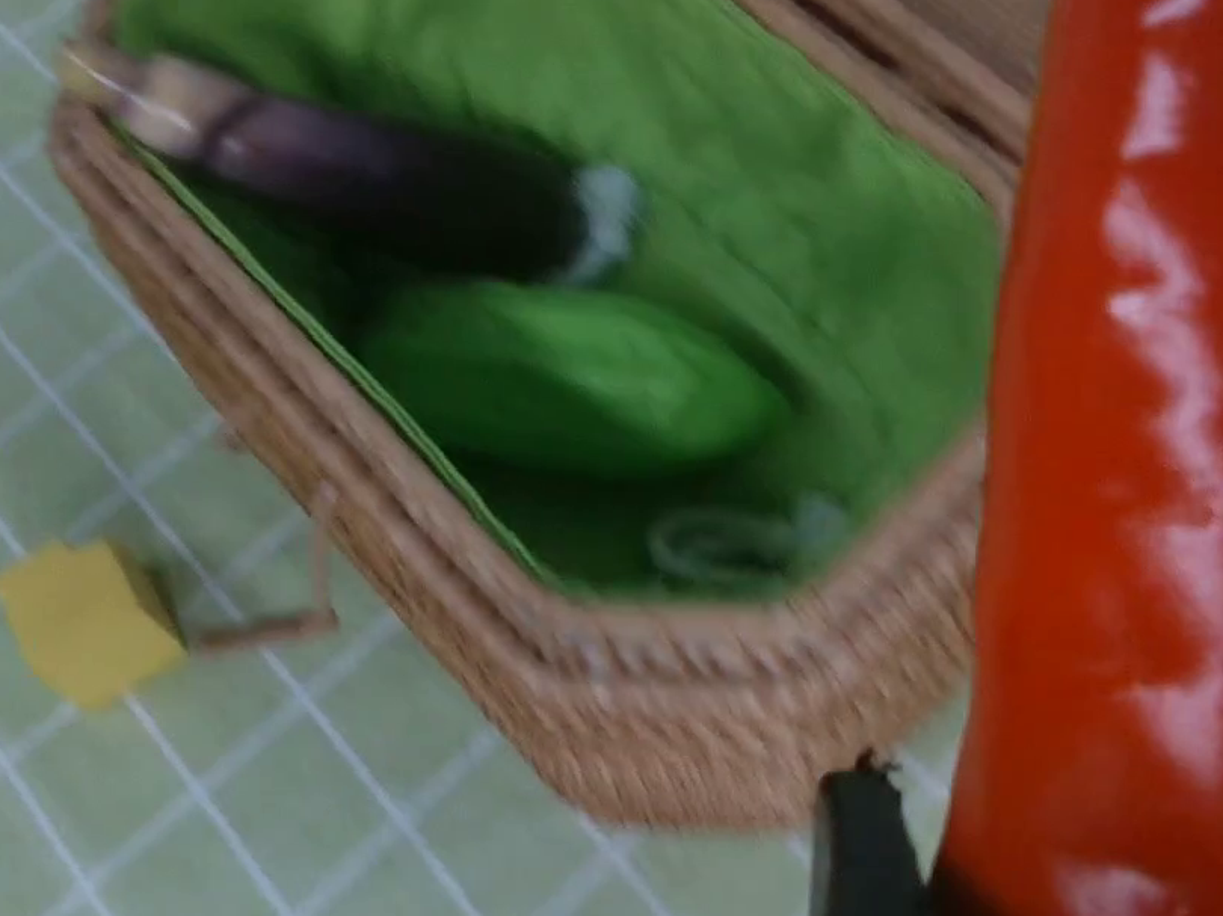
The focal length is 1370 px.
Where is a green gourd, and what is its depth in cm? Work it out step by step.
Position in the image: (565, 382)
Opposite edges: (561, 476), (584, 292)
Size in pixels = sqrt((584 - 561)^2 + (476 - 292)^2) = 185 px
Real size ≈ 5.5 cm
Distance = focal length * real size / size in pixels = 1370 * 5.5 / 185 = 40.7 cm
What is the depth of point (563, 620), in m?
0.286
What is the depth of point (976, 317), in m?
0.330
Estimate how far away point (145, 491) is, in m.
0.457
